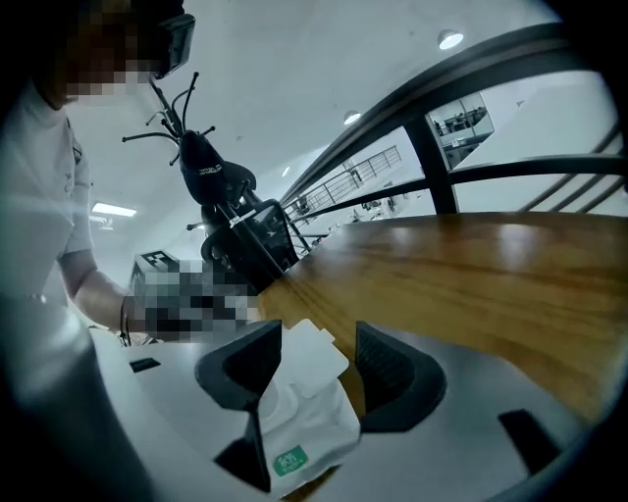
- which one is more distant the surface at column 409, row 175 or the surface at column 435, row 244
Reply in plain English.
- When the surface at column 409, row 175 and the surface at column 435, row 244 are compared by camera distance, the farther is the surface at column 409, row 175.
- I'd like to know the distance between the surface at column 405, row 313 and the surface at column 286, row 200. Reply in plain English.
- distance from the surface at column 405, row 313 to the surface at column 286, row 200 is roughly 116 centimeters
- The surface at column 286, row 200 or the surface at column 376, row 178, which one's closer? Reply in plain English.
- Of the surface at column 376, row 178 and the surface at column 286, row 200, the shallower in depth is the surface at column 286, row 200.
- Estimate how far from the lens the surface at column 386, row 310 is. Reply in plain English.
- Looking through the camera, the surface at column 386, row 310 is about 18 centimeters away.
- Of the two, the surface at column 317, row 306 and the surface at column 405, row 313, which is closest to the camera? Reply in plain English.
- Between the surface at column 317, row 306 and the surface at column 405, row 313, the one closer to the camera is the surface at column 405, row 313.
